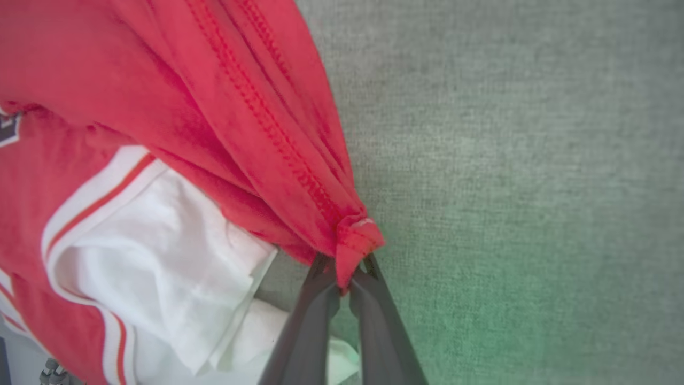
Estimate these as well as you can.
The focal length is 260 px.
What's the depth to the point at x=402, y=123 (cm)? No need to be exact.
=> About 9cm from the camera.
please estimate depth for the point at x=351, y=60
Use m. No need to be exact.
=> The depth is 0.09m.
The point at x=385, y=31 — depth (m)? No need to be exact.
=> Around 0.09m.
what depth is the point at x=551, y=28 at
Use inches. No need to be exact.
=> It's about 3in away.
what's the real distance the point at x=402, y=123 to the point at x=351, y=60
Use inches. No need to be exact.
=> Approximately 1in.
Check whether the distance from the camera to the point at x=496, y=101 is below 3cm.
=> No.
